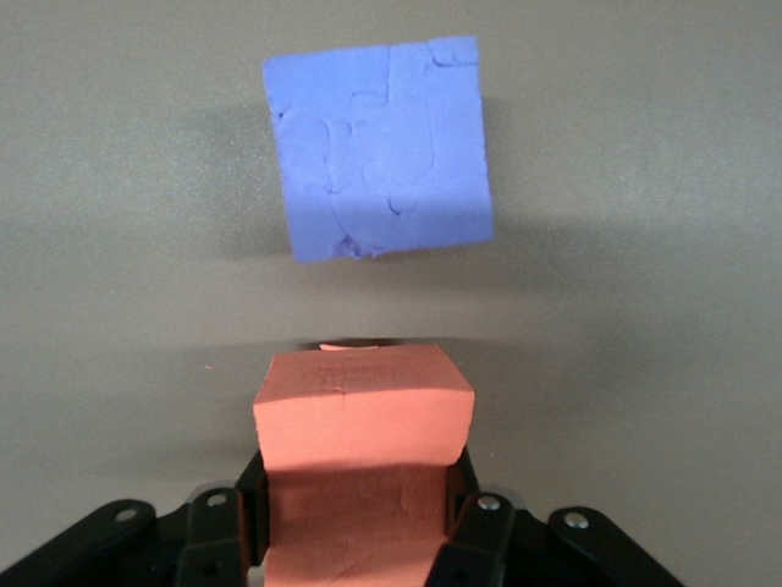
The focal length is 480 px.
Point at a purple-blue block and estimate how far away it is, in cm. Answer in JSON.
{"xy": [379, 146], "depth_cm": 13.8}
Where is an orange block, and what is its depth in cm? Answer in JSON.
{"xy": [364, 410], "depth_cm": 12.9}
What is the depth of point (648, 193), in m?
0.20
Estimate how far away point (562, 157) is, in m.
0.20
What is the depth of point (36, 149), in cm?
18.5
